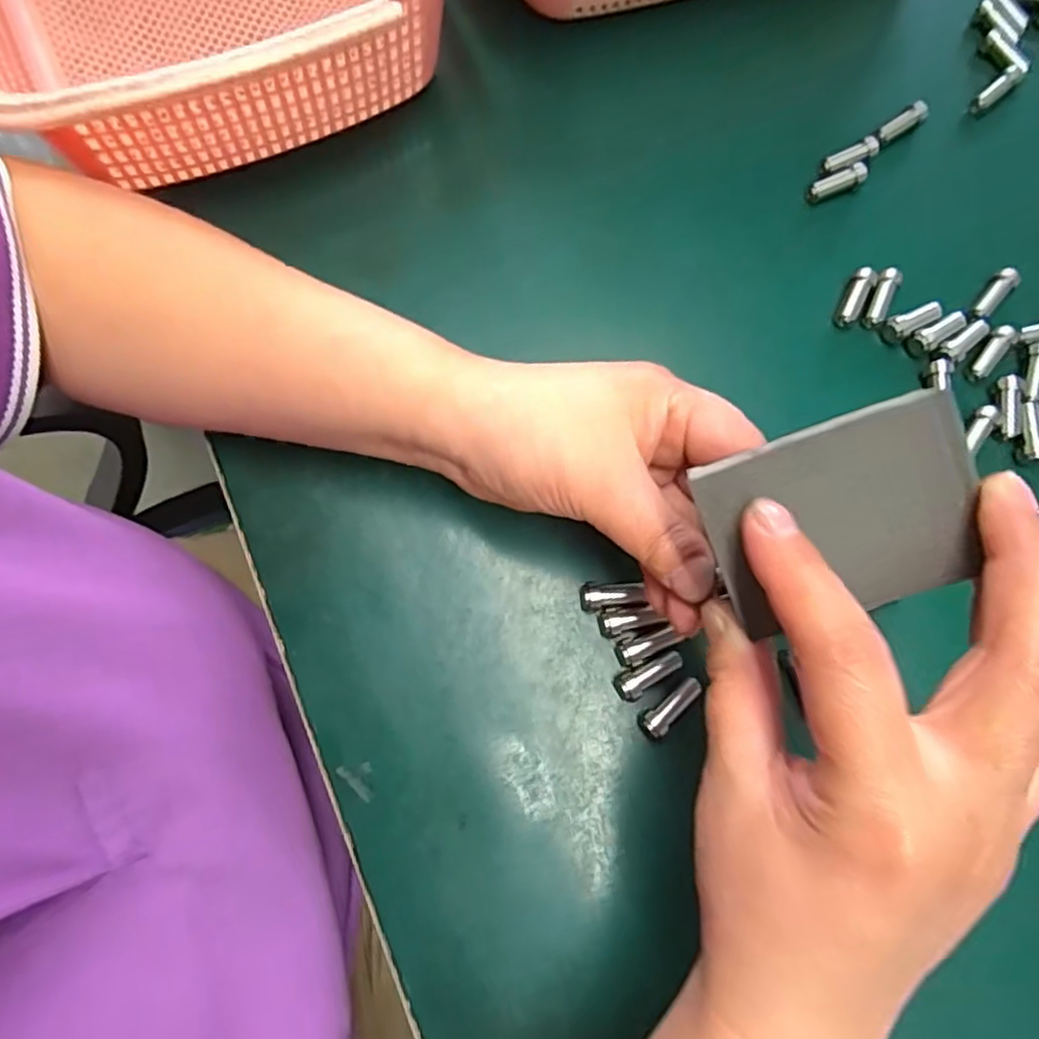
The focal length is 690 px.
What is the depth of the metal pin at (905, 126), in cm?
33.0
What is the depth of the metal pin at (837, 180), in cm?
32.4
